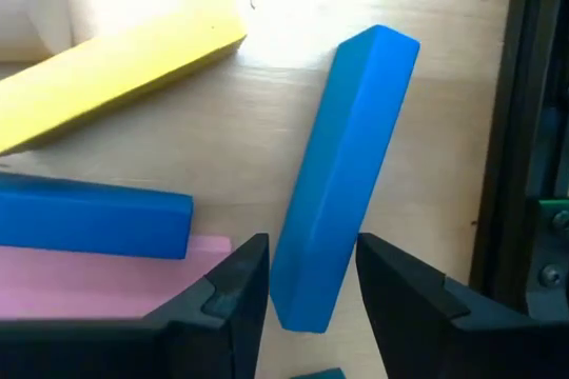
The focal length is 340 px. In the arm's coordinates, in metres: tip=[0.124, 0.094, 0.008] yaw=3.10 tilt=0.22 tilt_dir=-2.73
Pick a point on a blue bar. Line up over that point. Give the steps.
Blue bar: pixel (341, 173)
Spot straight below the gripper: (318, 245)
Offset right in the image ≈ 0.005 m
Offset up in the image ≈ 0.025 m
Image right, in the arm's axes = (cos(yaw), sin(yaw)) = (cos(3.10), sin(3.10)) = (-0.999, 0.042)
Image up, in the arm's axes = (-sin(yaw), cos(yaw)) = (-0.042, -0.999)
Move = offset right × image right + offset up × image up = 0.005 × (-0.999, 0.042) + 0.025 × (-0.042, -0.999) = (-0.006, -0.025) m
Goal = tip + move = (0.124, 0.094) + (-0.006, -0.025) = (0.118, 0.069) m
Distance to move = √((-0.006)² + (-0.025)²) = 0.026 m
Lined up already (within 0.02 m)? 0.026 ≥ 0.02, so no
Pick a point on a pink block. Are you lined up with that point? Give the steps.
Pink block: pixel (65, 290)
Spot straight below the gripper: (318, 245)
Offset right in the image ≈ -0.075 m
Offset up in the image ≈ -0.008 m
Image right, in the arm's axes = (cos(yaw), sin(yaw)) = (cos(3.10), sin(3.10)) = (-0.999, 0.042)
Image up, in the arm's axes = (-sin(yaw), cos(yaw)) = (-0.042, -0.999)
Move = offset right × image right + offset up × image up = -0.075 × (-0.999, 0.042) + (-0.008) × (-0.042, -0.999) = (0.075, 0.005) m
Goal = tip + move = (0.124, 0.094) + (0.075, 0.005) = (0.199, 0.099) m
Distance to move = √(0.075² + 0.005²) = 0.075 m
Lined up (within 0.02 m)? 0.075 ≥ 0.02, so no
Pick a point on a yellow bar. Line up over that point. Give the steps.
Yellow bar: pixel (97, 77)
Spot straight below the gripper: (318, 245)
Offset right in the image ≈ -0.057 m
Offset up in the image ≈ 0.051 m
Image right, in the arm's axes = (cos(yaw), sin(yaw)) = (cos(3.10), sin(3.10)) = (-0.999, 0.042)
Image up, in the arm's axes = (-sin(yaw), cos(yaw)) = (-0.042, -0.999)
Move = offset right × image right + offset up × image up = -0.057 × (-0.999, 0.042) + 0.051 × (-0.042, -0.999) = (0.055, -0.053) m
Goal = tip + move = (0.124, 0.094) + (0.055, -0.053) = (0.179, 0.041) m
Distance to move = √(0.055² + (-0.053)²) = 0.076 m
Lined up already (within 0.02 m)? 0.076 ≥ 0.02, so no
